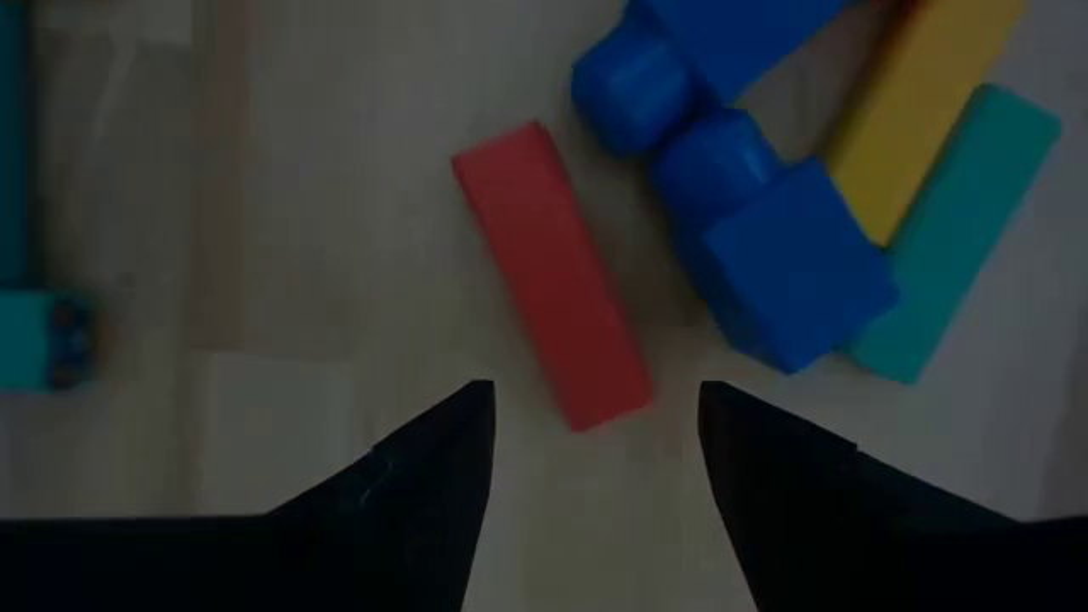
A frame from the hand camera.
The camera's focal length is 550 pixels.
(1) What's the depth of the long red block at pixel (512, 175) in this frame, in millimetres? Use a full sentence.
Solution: The long red block at pixel (512, 175) sits 131 millimetres from the camera.
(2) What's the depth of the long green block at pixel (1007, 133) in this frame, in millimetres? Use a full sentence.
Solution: The long green block at pixel (1007, 133) sits 135 millimetres from the camera.
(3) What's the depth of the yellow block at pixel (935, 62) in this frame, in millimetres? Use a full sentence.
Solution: The yellow block at pixel (935, 62) sits 131 millimetres from the camera.
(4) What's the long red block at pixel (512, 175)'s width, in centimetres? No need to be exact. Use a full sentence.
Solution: In reality, the long red block at pixel (512, 175) is 2 centimetres wide.
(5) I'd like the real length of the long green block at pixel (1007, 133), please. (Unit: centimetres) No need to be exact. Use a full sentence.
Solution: At full length, the long green block at pixel (1007, 133) measures close to 8 centimetres.
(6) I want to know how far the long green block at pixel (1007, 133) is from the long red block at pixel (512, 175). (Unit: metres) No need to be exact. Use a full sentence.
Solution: The long green block at pixel (1007, 133) and the long red block at pixel (512, 175) sit about 0.12 metres from each other.
